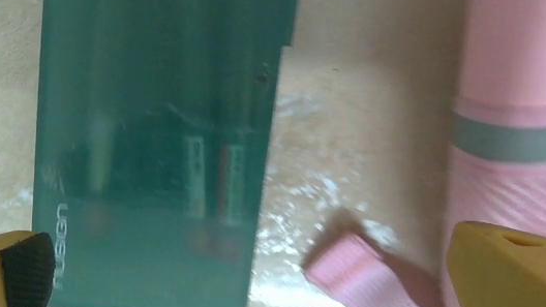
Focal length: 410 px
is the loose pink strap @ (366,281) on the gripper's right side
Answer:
Yes.
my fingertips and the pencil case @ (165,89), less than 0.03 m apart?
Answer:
No.
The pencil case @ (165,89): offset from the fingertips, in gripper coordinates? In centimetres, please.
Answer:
Left by 2.4 cm; up by 2.3 cm; forward by 3.8 cm.
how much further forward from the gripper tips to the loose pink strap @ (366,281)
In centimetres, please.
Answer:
Approx. 3.4 cm.
